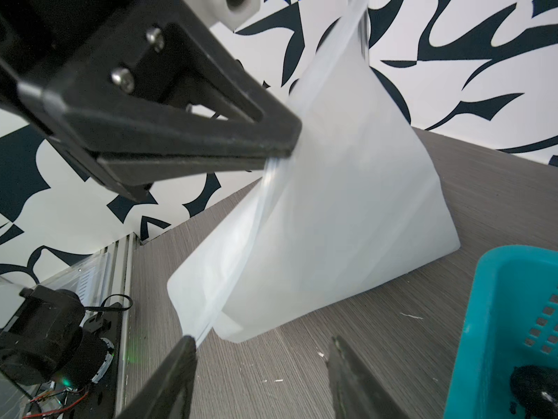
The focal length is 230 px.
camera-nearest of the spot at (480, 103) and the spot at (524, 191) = spot at (524, 191)
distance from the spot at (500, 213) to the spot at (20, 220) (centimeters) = 87
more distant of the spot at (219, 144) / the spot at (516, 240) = spot at (516, 240)
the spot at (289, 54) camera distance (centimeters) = 57
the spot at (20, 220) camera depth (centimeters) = 47
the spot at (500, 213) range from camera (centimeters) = 35
